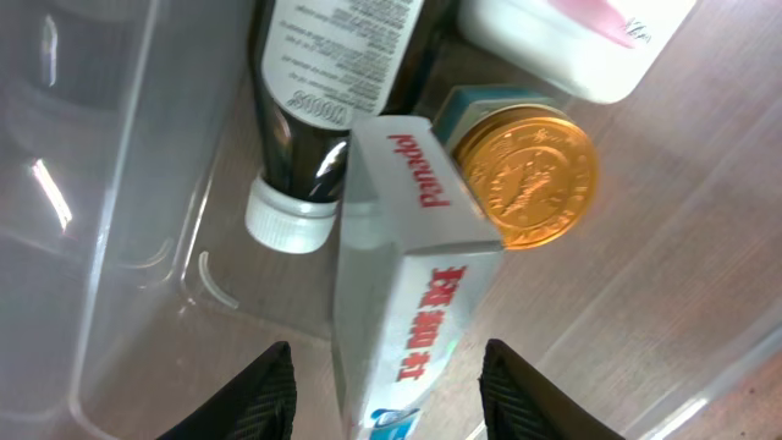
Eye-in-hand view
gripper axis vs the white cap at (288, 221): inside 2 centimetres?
No.
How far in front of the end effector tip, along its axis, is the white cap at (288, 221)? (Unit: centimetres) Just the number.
4.4
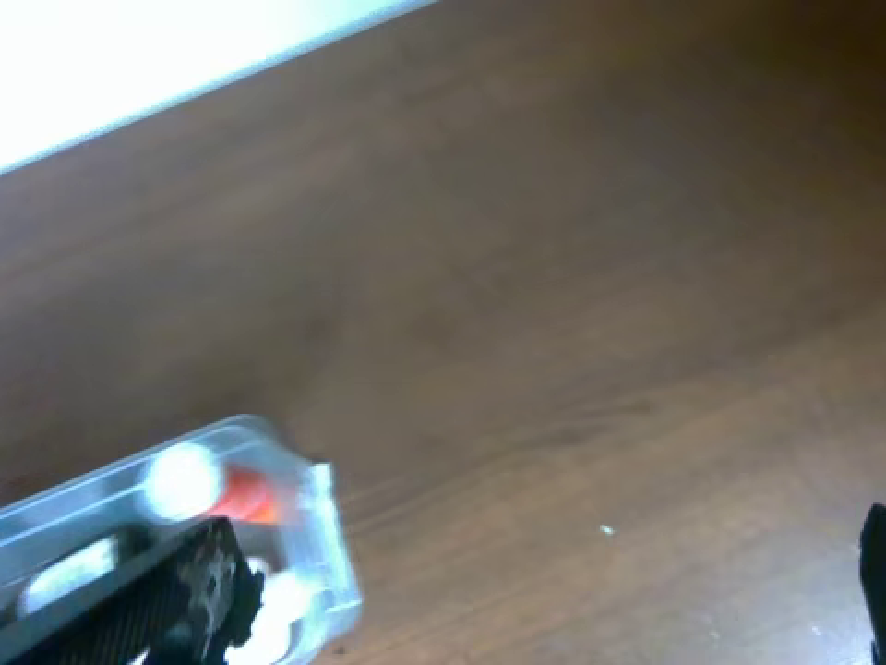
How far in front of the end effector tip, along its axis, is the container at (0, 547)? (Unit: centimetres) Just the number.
19.3
